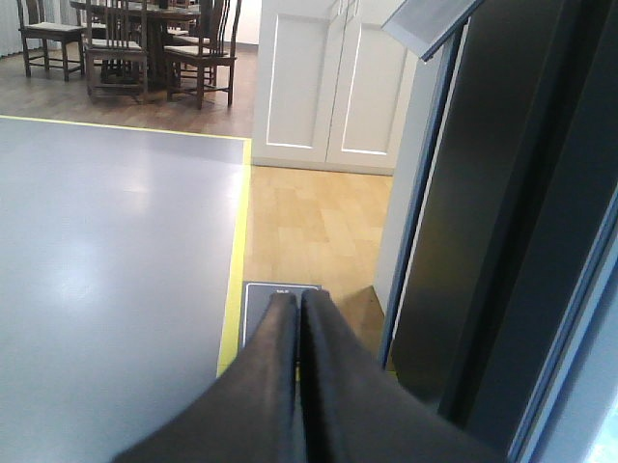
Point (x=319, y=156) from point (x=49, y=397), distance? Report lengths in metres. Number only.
1.99
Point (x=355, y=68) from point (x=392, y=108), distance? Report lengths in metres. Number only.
0.34
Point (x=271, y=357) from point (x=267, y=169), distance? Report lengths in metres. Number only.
2.86
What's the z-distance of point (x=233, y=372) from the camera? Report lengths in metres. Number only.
0.08
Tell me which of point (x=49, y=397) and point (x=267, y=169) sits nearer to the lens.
point (x=49, y=397)
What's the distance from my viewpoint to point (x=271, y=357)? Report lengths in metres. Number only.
0.08
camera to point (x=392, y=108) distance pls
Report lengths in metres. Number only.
2.82
